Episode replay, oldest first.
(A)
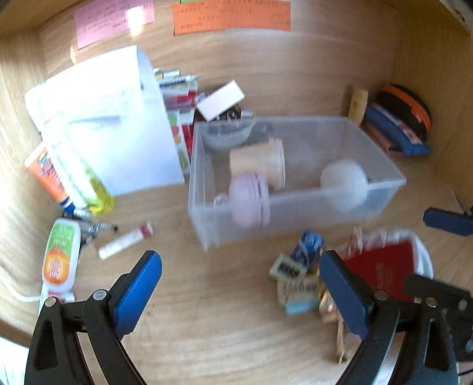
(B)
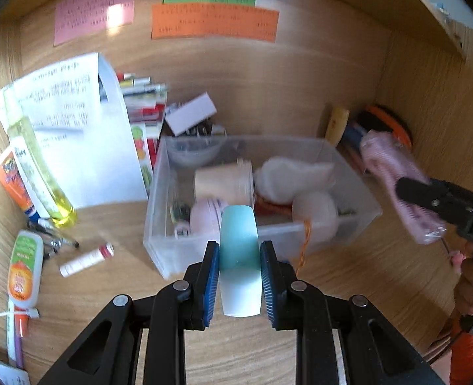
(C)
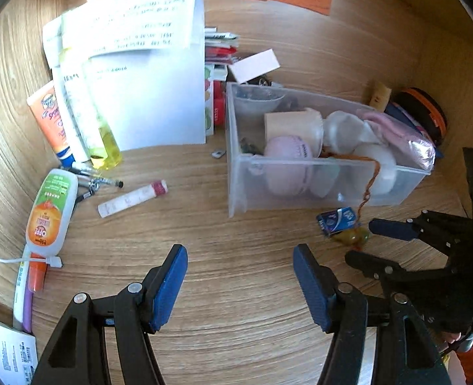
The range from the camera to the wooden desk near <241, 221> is 199 millimeters.
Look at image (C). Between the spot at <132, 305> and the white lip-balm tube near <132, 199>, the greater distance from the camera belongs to the white lip-balm tube near <132, 199>.
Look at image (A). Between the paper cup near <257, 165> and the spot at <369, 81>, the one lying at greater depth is the spot at <369, 81>.
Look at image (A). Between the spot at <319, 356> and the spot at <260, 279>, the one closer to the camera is the spot at <319, 356>.
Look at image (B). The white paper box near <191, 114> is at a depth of 271 millimeters.
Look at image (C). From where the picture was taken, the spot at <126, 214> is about 193 millimeters away.
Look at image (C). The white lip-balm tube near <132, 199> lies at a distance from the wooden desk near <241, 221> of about 115 millimeters.
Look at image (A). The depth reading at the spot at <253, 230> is 214 millimeters.
